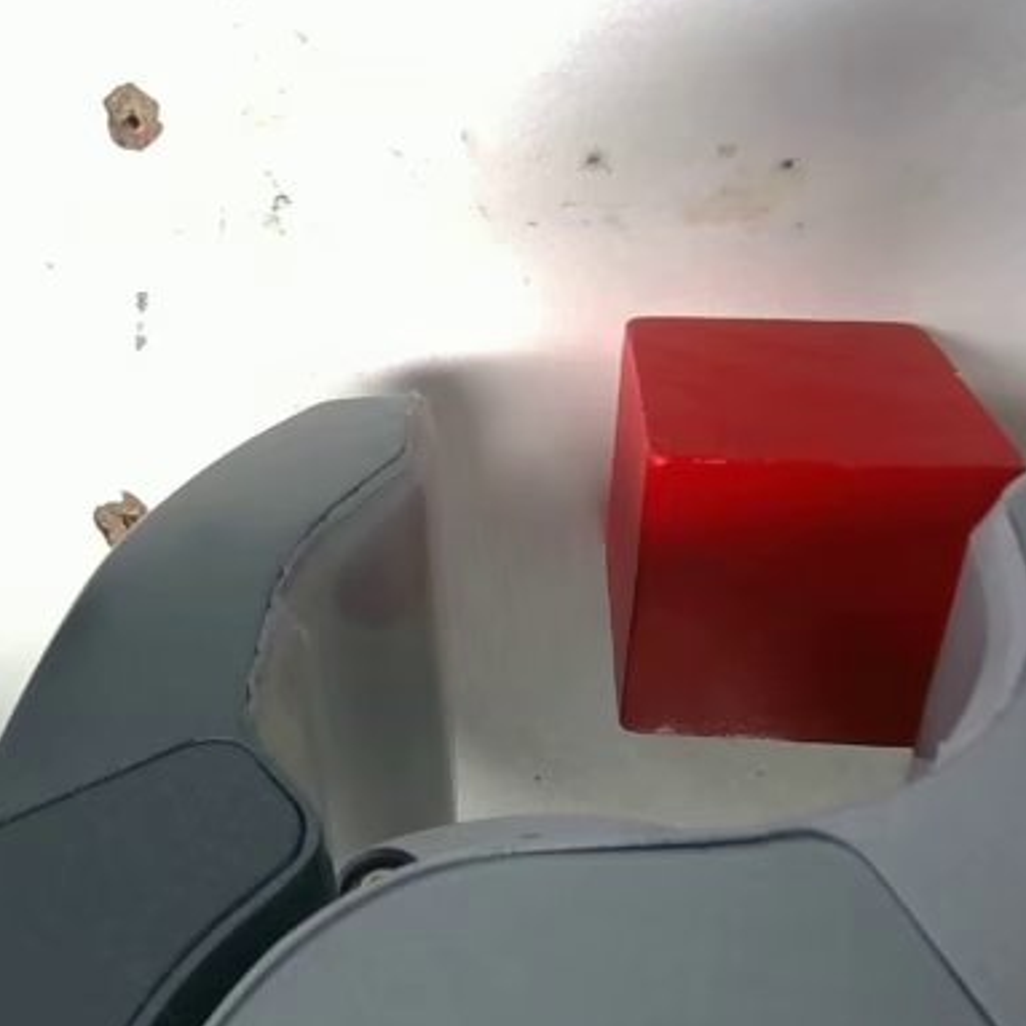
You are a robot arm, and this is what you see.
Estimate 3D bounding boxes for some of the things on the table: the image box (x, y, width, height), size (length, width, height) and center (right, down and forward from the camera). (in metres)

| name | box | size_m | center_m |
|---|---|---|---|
| red cube | [605, 319, 418, 426] | [0.039, 0.037, 0.042] | [0.032, -0.001, 0.136] |

